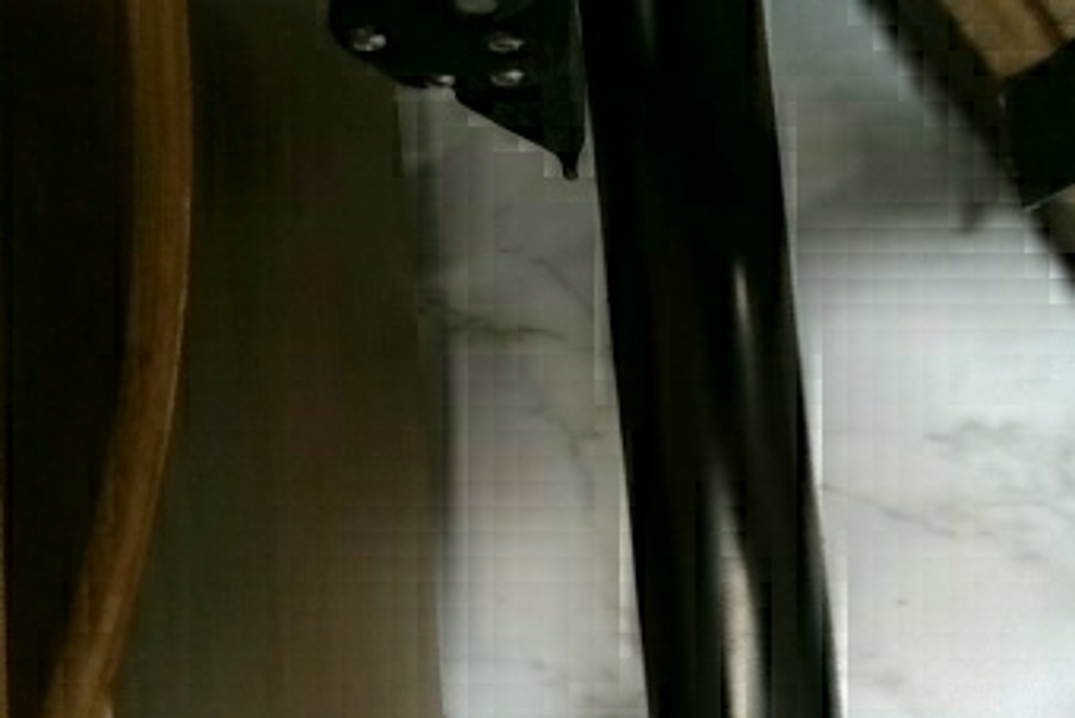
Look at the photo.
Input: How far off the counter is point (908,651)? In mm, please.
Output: about 0 millimetres
